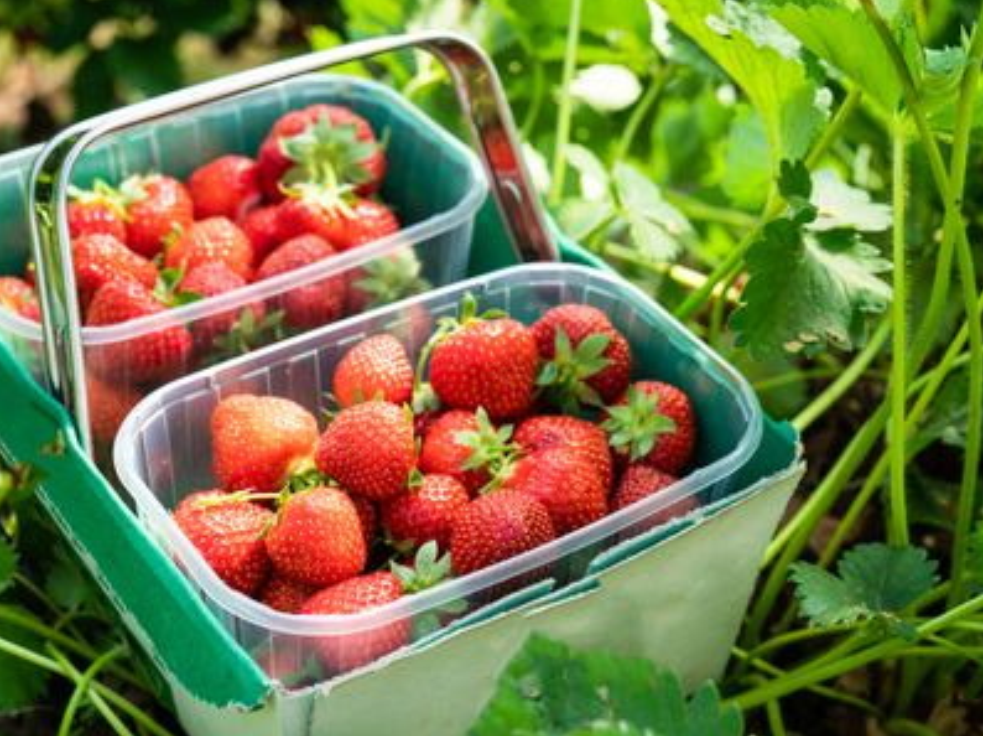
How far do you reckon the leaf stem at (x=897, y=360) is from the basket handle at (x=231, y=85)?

20.9 cm.

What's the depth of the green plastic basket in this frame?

75.6 cm.

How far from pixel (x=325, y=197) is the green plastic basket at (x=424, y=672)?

21.8 cm.

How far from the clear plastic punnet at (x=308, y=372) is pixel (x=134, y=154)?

14.3 cm.

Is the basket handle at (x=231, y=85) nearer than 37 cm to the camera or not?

No.

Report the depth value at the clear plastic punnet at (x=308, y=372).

85.2 cm.

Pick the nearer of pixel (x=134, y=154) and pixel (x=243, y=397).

Pixel (x=243, y=397).

